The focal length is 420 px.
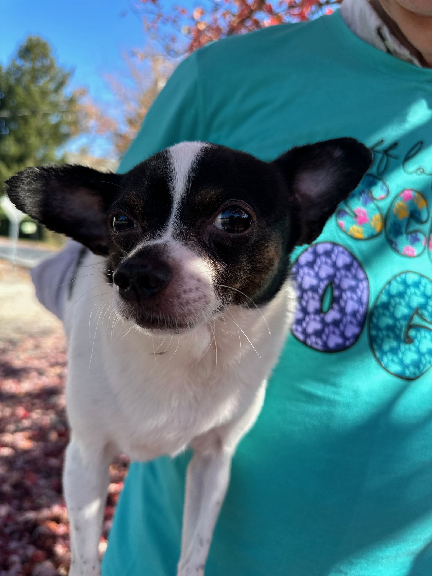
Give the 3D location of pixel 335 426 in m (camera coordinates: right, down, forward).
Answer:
(0.40, 0.46, 1.38)

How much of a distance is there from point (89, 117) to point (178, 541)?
23760mm

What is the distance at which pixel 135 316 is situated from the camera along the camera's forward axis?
3.76 feet

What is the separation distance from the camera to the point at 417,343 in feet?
4.55

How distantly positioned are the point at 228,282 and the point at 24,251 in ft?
68.1

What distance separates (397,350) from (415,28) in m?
1.10

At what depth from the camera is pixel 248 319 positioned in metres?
1.40

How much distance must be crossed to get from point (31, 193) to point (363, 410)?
1277mm

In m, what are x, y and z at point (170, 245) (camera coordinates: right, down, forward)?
(-0.13, -0.12, 1.15)

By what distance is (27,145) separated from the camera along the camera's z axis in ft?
90.6

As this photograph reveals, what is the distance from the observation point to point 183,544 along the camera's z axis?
1.39 metres

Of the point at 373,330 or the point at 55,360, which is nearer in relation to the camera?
the point at 373,330

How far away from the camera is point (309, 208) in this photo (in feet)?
4.85

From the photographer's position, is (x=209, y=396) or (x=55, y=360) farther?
(x=55, y=360)

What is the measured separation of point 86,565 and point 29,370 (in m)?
5.47

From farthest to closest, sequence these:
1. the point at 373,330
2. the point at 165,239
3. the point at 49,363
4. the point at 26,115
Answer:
the point at 26,115 > the point at 49,363 > the point at 373,330 > the point at 165,239

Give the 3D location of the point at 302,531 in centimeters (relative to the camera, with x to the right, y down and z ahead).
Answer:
(29, 81, 138)

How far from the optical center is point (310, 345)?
1451 millimetres

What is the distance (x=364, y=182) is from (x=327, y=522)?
1156 millimetres

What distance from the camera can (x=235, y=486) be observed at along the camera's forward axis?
1505 millimetres

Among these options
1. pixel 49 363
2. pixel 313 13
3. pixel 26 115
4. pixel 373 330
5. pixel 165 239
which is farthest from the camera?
pixel 26 115

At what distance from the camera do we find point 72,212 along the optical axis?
4.61ft
